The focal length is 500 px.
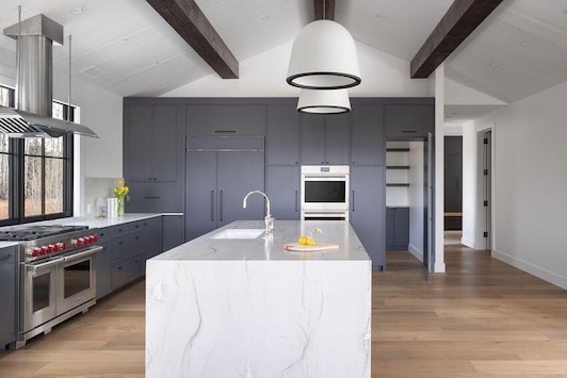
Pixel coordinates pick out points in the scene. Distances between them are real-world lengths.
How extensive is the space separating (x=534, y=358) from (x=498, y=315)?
1.16 meters

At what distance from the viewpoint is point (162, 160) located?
7150 mm

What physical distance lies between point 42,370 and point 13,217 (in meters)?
1.87

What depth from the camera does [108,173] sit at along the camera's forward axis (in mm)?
6640

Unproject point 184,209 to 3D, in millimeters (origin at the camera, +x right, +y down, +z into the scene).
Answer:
(-1411, 289, 7130)

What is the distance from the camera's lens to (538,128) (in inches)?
256

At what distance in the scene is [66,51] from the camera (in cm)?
488

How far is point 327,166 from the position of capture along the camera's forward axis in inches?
280

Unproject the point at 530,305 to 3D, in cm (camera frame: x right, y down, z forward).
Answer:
(248, 117, 507)

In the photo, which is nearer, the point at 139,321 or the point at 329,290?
the point at 329,290

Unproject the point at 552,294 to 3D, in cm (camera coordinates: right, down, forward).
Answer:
(297, 116, 556)

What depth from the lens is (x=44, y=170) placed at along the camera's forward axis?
515 cm

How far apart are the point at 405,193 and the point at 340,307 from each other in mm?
6522

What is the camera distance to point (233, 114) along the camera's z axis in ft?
23.6

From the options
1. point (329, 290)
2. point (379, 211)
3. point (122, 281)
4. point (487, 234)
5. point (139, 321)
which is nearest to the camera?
point (329, 290)

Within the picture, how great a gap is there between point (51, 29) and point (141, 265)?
3058mm

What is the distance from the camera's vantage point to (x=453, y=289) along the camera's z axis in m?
5.82

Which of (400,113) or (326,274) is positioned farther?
(400,113)

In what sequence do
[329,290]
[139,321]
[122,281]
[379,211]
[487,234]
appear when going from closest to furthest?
[329,290], [139,321], [122,281], [379,211], [487,234]

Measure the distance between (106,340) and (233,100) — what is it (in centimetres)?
416

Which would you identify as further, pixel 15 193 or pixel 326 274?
pixel 15 193

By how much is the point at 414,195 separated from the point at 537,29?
155 inches

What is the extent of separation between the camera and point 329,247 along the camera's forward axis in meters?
3.19
